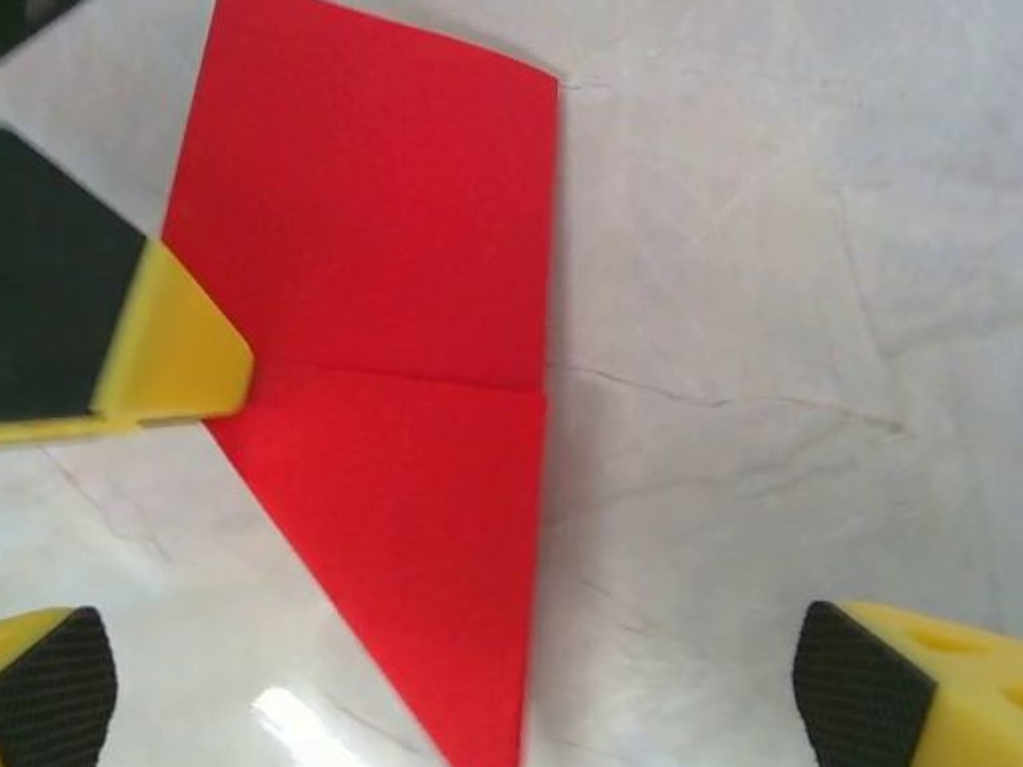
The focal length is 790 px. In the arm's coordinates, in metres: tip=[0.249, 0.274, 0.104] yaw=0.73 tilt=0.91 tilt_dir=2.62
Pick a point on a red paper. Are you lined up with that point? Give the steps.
Red paper: pixel (362, 198)
Spot straight below the gripper: (614, 655)
Gap right in the picture ≈ -0.052 m
Gap up in the picture ≈ 0.116 m
Picture right, in the arm's axes = (cos(yaw), sin(yaw)) = (cos(0.73), sin(0.73)) = (0.745, 0.667)
Picture up, in the arm's axes = (-sin(yaw), cos(yaw)) = (-0.667, 0.745)
Move = gap right · picture right + gap up · picture up = -0.052 · (0.745, 0.667) + 0.116 · (-0.667, 0.745) = (-0.116, 0.052) m
Target = tip + move = (0.249, 0.274) + (-0.116, 0.052) = (0.133, 0.326) m
Distance to move = √((-0.116)² + 0.052²) = 0.127 m
Lined up (within 0.02 m)? 0.127 ≥ 0.02, so no
